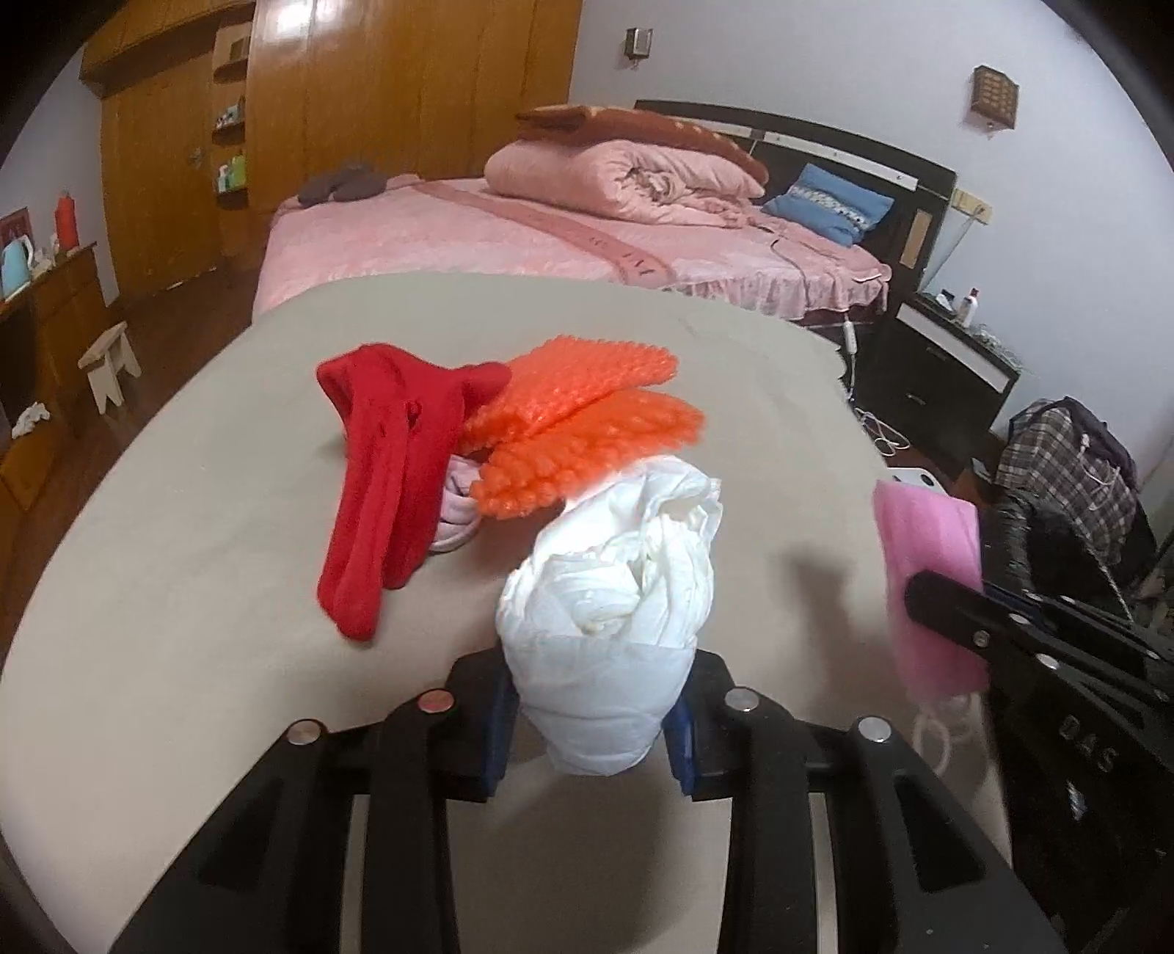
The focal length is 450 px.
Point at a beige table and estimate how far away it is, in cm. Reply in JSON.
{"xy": [221, 587], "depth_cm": 14.9}
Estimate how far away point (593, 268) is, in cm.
70.1
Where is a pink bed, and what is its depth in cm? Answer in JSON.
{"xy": [550, 234], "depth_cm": 80.8}
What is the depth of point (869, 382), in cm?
133.8
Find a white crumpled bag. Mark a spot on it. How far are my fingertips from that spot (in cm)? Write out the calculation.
Where the fingertips would meet: at (586, 617), depth ≈ 13.1 cm
White crumpled bag: at (615, 623), depth ≈ 8.8 cm
Ahead = object depth − fingertip depth = 8.8 − 13.1 = -4.3 cm
Right of the fingertips ≈ 0.6 cm
Down from the fingertips ≈ -1.0 cm
Total distance = √(ahead² + right² + down²) = √((-4.3)² + 0.6² + (-1.0)²) = 4.5 cm
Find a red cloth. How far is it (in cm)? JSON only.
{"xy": [388, 475], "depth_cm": 13.8}
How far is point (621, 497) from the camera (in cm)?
11.2
